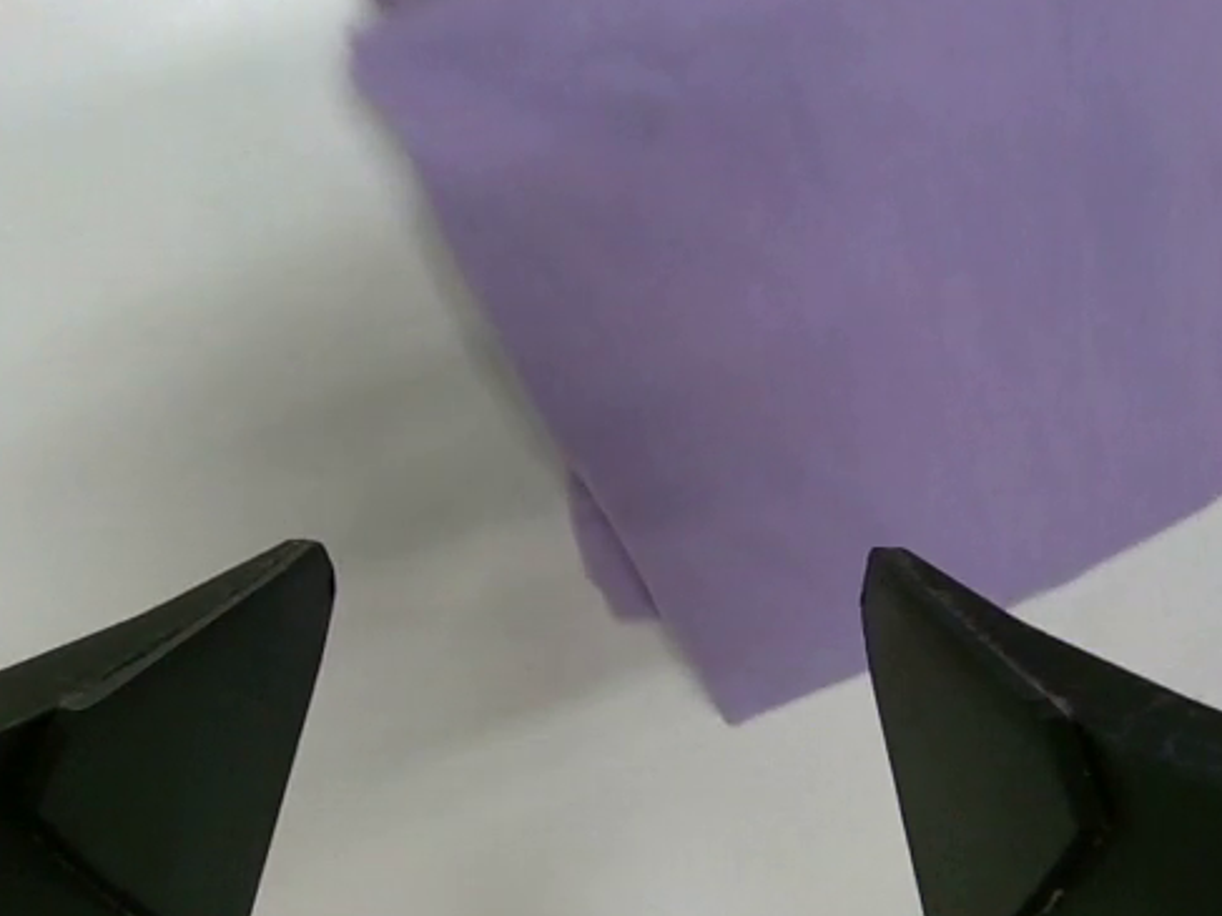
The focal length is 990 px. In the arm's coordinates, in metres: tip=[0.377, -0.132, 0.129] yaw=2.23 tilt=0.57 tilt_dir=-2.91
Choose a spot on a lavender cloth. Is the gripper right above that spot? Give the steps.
Lavender cloth: pixel (959, 202)
Spot straight below the gripper: (495, 365)
Gap right in the image ≈ 0.126 m
Gap up in the image ≈ 0.037 m
Image right, in the arm's axes = (cos(yaw), sin(yaw)) = (cos(2.23), sin(2.23)) = (-0.612, 0.790)
Image up, in the arm's axes = (-sin(yaw), cos(yaw)) = (-0.790, -0.612)
Move = gap right × image right + gap up × image up = 0.126 × (-0.612, 0.790) + 0.037 × (-0.790, -0.612) = (-0.106, 0.077) m
New position = tip + move = (0.377, -0.132) + (-0.106, 0.077) = (0.271, -0.055) m
Distance to move = √((-0.106)² + 0.077²) = 0.131 m
Lined up (within 0.02 m)? 0.131 ≥ 0.02, so no
